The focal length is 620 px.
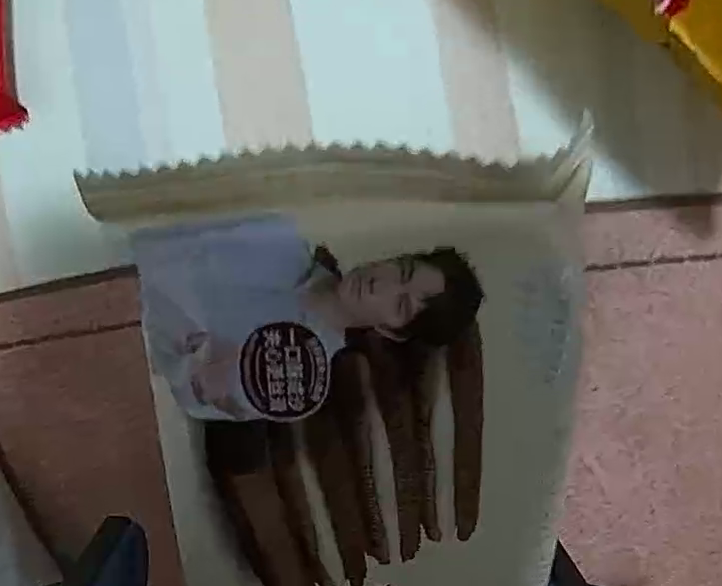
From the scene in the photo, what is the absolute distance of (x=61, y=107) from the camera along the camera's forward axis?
13.5 cm

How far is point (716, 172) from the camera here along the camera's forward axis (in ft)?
0.425

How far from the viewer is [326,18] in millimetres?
127

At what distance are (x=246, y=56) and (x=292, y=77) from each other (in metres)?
0.012

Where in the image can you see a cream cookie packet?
[366, 437]

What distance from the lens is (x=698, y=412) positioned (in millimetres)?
145

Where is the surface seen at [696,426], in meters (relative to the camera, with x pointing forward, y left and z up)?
(0.146, -0.091, -0.034)

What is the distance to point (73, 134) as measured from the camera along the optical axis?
0.449 feet

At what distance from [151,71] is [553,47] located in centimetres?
9.1

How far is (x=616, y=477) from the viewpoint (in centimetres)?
15.2

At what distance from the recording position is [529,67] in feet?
0.418

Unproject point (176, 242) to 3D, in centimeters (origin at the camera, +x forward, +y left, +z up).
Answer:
(8.4, 2.6, 0.7)

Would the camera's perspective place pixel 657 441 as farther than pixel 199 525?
Yes

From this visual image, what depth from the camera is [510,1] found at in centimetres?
12.3

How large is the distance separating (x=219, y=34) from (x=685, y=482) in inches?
6.55

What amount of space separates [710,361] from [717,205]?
40 mm

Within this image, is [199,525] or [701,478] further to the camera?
[701,478]
